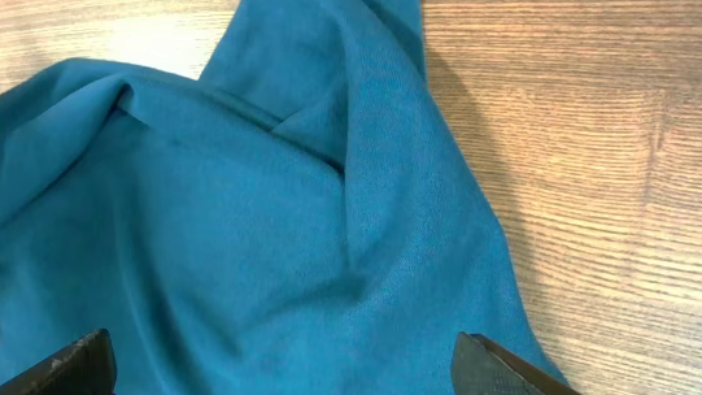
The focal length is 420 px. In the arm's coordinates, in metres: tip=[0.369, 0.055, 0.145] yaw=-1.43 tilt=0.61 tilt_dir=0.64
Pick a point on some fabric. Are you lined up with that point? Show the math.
Fabric: at (238, 216)
Going straight down, the gripper lands at: (374, 289)
Offset right in the image ≈ -0.088 m
Offset up in the image ≈ 0.040 m
Image right, in the arm's axes = (cos(yaw), sin(yaw)) = (cos(-1.43), sin(-1.43)) = (0.140, -0.990)
Image up, in the arm's axes = (-sin(yaw), cos(yaw)) = (0.990, 0.140)
Move = offset right * image right + offset up * image up = -0.088 * (0.140, -0.990) + 0.040 * (0.990, 0.140) = (0.027, 0.093) m
Target = tip + move = (0.369, 0.055) + (0.027, 0.093) = (0.396, 0.148) m
Length of the move = sqrt(0.027^2 + 0.093^2) = 0.097 m
Lined up (within 0.02 m)? 0.097 >= 0.02, so no
